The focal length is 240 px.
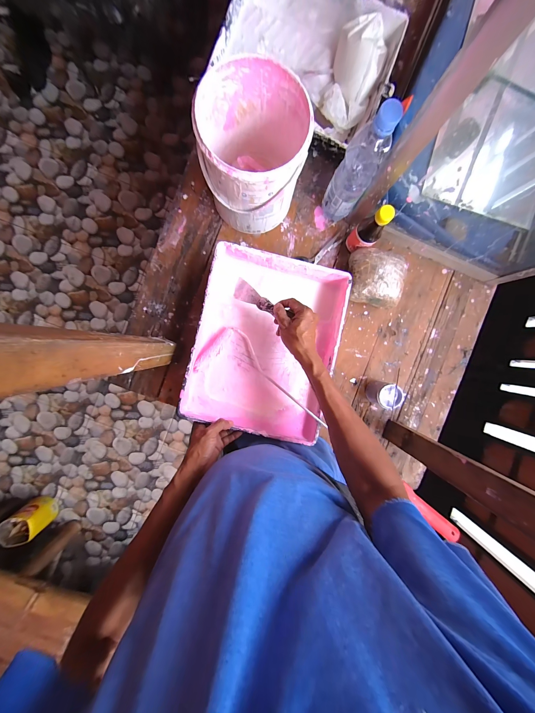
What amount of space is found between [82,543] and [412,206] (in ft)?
6.584

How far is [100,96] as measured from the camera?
47.93 inches

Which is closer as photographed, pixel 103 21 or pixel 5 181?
pixel 103 21

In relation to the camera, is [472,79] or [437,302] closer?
[472,79]

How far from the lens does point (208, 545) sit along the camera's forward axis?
0.249m

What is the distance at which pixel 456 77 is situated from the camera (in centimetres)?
26.3

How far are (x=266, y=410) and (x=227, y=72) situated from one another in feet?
1.862

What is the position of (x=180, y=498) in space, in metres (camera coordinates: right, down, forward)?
(-0.133, 0.217, 0.368)

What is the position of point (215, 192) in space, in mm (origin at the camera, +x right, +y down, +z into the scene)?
(-97, -308, 450)

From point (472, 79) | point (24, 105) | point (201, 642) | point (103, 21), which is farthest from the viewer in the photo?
point (24, 105)

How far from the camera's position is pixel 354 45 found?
1.599 feet

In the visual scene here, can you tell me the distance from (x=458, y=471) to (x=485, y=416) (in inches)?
29.17

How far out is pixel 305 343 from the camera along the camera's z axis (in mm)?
395

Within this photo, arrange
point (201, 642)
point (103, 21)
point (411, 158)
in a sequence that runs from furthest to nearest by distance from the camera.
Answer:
point (103, 21)
point (411, 158)
point (201, 642)

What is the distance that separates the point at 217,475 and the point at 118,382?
1.155 feet

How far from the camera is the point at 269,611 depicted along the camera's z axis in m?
0.198

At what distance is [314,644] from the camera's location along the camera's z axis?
168 millimetres

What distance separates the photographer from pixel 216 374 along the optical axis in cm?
48.6

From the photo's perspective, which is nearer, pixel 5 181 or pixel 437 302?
pixel 437 302

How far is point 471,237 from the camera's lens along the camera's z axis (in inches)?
19.17

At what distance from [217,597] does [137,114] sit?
187.4cm

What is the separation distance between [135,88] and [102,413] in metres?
1.670

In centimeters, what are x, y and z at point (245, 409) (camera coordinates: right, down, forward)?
(-4.4, 10.8, 48.4)
